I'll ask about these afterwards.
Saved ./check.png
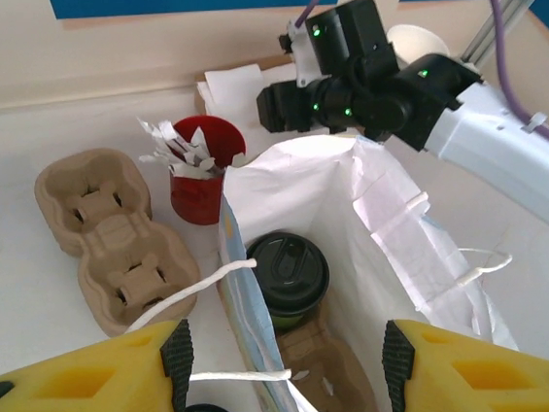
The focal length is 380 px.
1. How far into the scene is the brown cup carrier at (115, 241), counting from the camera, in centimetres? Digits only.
39.5
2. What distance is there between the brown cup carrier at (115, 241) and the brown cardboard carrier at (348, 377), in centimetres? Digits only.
28.8
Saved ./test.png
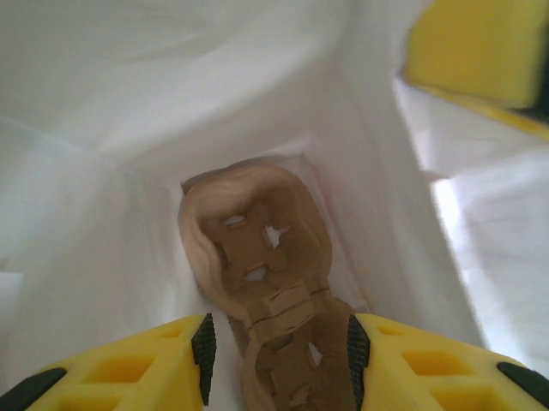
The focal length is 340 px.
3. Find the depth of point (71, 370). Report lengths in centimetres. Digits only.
6.3
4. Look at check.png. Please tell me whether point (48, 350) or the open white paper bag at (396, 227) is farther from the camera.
point (48, 350)
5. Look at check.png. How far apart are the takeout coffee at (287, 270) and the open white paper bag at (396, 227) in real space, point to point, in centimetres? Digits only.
12.8
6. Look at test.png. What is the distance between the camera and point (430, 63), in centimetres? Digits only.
7.6
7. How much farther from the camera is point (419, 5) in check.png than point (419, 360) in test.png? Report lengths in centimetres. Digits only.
61.0
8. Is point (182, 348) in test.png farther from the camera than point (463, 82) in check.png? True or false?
false
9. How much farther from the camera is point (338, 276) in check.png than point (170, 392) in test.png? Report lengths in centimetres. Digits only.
33.9
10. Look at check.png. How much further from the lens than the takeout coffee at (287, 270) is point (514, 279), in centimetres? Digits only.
18.7
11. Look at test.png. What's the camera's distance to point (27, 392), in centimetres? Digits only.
5.7
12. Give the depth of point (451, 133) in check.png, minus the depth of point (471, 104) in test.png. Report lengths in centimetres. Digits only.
25.2
